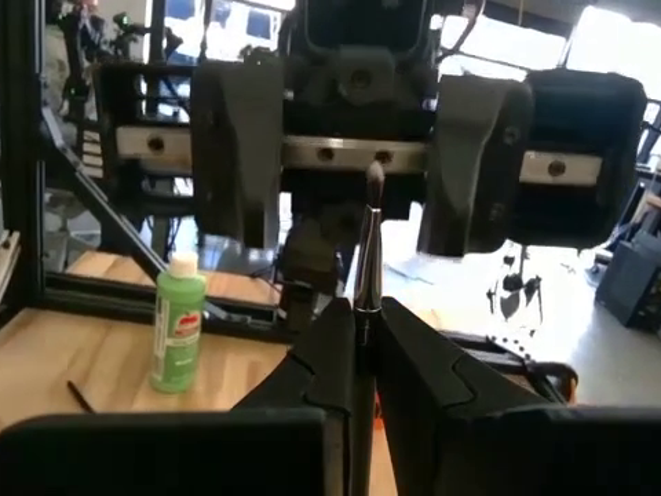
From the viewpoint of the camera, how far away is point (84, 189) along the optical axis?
0.541 m

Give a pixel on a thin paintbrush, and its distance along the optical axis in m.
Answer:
[368,241], 0.100 m

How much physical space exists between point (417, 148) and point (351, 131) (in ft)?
0.079

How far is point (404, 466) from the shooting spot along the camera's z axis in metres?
0.080

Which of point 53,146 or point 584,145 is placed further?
point 53,146

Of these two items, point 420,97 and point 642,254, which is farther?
point 642,254

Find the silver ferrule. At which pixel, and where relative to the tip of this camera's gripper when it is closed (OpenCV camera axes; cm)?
[365,306], offset (-0.3, -0.4, -1.0)

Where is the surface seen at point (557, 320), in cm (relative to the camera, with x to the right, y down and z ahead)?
(149.8, 47.6, 295.4)

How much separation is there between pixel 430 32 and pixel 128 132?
11.5 cm

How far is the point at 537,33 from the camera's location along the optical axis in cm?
429.4

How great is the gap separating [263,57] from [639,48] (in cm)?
549.1

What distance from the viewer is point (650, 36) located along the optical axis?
4.260m

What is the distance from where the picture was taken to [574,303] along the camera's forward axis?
3.277 metres

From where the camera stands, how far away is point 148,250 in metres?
0.581

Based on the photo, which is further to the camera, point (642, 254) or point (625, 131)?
point (642, 254)

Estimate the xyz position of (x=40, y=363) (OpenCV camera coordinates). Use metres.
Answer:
(-0.327, 0.130, 0.502)

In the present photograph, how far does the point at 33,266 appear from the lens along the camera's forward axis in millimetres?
565

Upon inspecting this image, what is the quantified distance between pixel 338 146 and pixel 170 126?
6.1 centimetres

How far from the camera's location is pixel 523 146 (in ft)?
0.450
